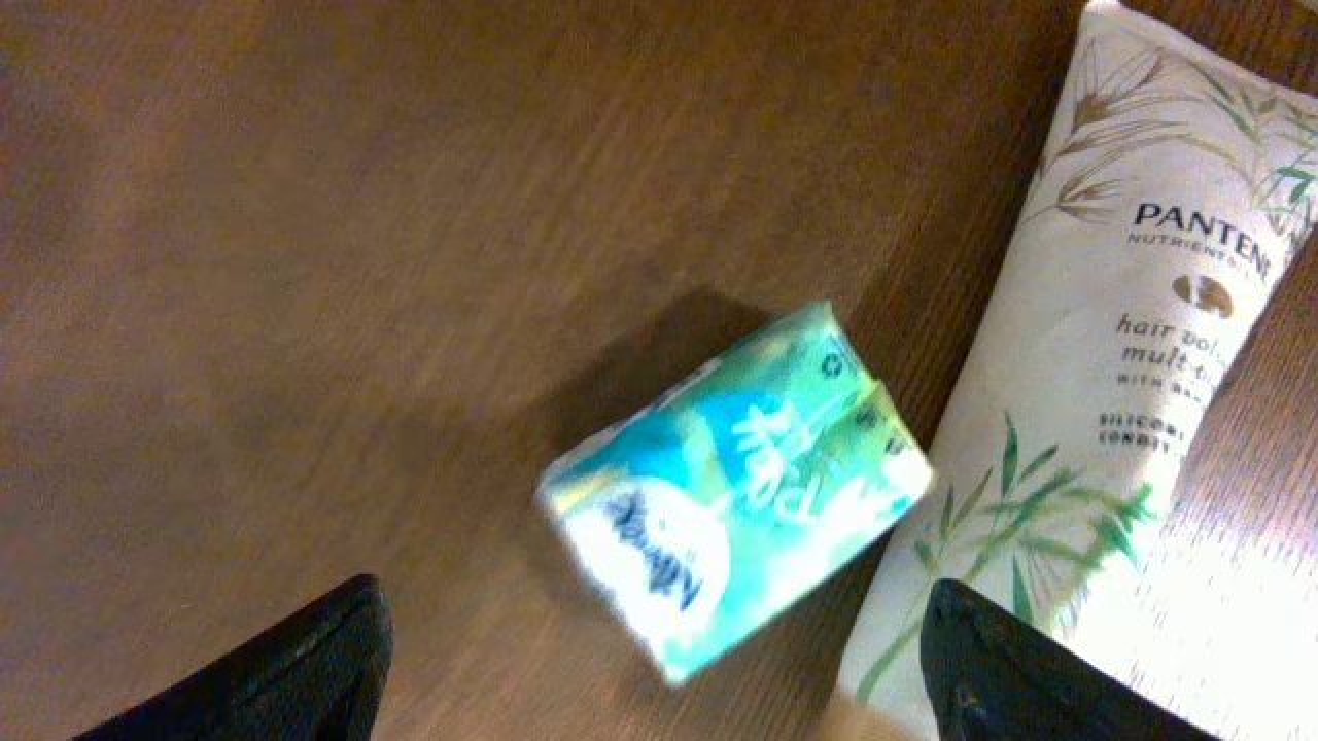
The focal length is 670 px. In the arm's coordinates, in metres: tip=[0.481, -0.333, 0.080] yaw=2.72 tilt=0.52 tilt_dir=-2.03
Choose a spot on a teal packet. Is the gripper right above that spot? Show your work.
Teal packet: at (715, 503)
Going straight down, the gripper lands at: (647, 554)
Gap right in the picture ≈ 0.014 m
Gap up in the picture ≈ 0.011 m
Picture right, in the arm's axes = (cos(yaw), sin(yaw)) = (cos(2.72), sin(2.72)) = (-0.912, 0.409)
Picture up, in the arm's axes = (-sin(yaw), cos(yaw)) = (-0.409, -0.912)
Move = gap right · picture right + gap up · picture up = 0.014 · (-0.912, 0.409) + 0.011 · (-0.409, -0.912) = (-0.017, -0.004) m
Goal = tip + move = (0.481, -0.333) + (-0.017, -0.004) = (0.464, -0.337) m
Length of the move = √((-0.017)² + (-0.004)²) = 0.017 m
Lined up (within 0.02 m)? 0.017 < 0.02, so yes
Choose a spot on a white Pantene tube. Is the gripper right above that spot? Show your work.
White Pantene tube: at (1168, 215)
Going straight down, the gripper lands at: (647, 554)
Gap right in the picture ≈ 0.117 m
Gap up in the picture ≈ 0.076 m
Picture right, in the arm's axes = (cos(yaw), sin(yaw)) = (cos(2.72), sin(2.72)) = (-0.912, 0.409)
Picture up, in the arm's axes = (-sin(yaw), cos(yaw)) = (-0.409, -0.912)
Move = gap right · picture right + gap up · picture up = 0.117 · (-0.912, 0.409) + 0.076 · (-0.409, -0.912) = (-0.138, -0.021) m
Goal = tip + move = (0.481, -0.333) + (-0.138, -0.021) = (0.343, -0.354) m
Length of the move = √((-0.138)² + (-0.021)²) = 0.140 m
Lined up (within 0.02 m)? 0.140 ≥ 0.02, so no
